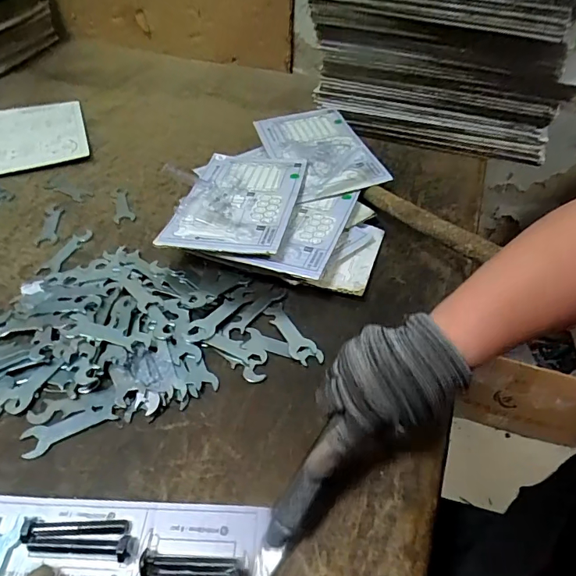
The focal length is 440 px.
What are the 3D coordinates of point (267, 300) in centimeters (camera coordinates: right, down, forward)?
(-2.4, 1.5, 51.2)

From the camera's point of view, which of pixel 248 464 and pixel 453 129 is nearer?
pixel 248 464

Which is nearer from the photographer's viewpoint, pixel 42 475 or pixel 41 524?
pixel 41 524

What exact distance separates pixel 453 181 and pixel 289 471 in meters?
0.548

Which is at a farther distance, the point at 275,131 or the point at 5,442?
the point at 275,131

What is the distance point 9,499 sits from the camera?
13.92 inches

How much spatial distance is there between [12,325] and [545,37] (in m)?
0.757

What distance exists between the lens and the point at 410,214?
55.4cm

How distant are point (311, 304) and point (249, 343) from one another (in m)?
0.094

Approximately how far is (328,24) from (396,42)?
0.400ft

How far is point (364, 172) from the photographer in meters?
0.645

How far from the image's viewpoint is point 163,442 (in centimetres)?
39.1

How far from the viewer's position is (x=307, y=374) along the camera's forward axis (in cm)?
44.5

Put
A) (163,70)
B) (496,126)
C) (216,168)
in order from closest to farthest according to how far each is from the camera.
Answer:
(216,168) → (496,126) → (163,70)

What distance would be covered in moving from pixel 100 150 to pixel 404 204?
54.3 cm

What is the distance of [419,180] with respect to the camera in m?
0.717

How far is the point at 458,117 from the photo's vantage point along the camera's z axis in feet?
2.451

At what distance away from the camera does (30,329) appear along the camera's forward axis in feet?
1.552

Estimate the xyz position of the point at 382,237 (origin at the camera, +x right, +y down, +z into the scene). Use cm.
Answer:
(13.0, -7.0, 60.7)

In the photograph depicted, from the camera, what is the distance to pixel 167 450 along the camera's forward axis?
38.7 centimetres

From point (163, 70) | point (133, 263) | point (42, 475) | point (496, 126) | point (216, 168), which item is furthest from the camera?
point (163, 70)

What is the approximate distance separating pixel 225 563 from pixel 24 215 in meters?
0.558

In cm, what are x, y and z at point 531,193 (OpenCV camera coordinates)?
(58.4, -22.7, 105.1)
